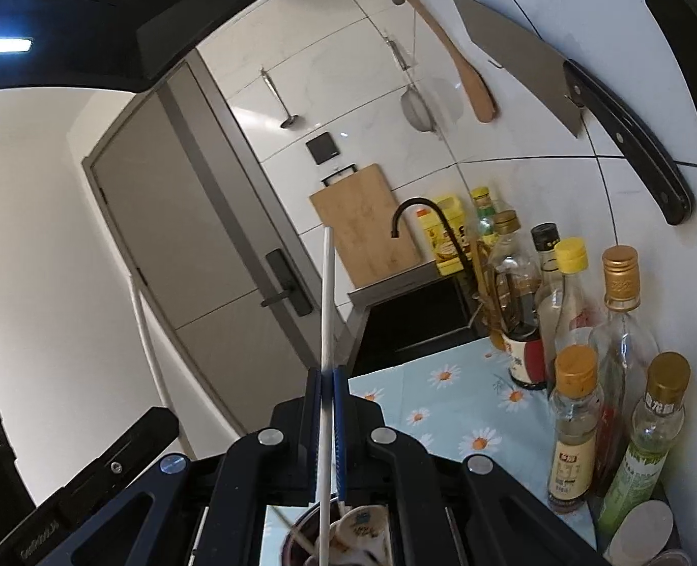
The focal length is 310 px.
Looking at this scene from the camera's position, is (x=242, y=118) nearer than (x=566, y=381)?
No

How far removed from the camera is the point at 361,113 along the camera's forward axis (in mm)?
917

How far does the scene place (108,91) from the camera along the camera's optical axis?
97.6 centimetres

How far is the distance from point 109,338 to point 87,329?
0.424 feet

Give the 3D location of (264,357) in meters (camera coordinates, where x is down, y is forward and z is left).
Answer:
(0.340, 1.369, 0.384)

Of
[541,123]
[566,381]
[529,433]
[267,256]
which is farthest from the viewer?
[267,256]

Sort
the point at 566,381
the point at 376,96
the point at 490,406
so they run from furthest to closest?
the point at 376,96
the point at 490,406
the point at 566,381

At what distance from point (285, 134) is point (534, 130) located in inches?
35.23

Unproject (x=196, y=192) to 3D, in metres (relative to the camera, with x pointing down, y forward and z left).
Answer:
(-0.379, 1.140, 0.615)

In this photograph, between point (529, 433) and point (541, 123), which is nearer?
point (541, 123)

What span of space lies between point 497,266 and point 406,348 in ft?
2.301

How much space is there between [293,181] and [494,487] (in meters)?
1.091

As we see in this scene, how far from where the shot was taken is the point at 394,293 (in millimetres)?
1052

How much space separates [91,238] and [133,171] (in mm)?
435

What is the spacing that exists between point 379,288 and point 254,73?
2.999ft

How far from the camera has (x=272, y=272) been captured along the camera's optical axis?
1207mm

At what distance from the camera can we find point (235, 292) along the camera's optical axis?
1274mm

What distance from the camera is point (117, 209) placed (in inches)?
48.25

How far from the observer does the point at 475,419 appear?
0.409 m

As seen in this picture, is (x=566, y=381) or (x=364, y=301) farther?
(x=364, y=301)

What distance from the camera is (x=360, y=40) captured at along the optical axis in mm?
816

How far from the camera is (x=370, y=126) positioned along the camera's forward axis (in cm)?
93.0

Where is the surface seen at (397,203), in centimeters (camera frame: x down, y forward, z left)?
(-26.4, 100.6, -16.4)
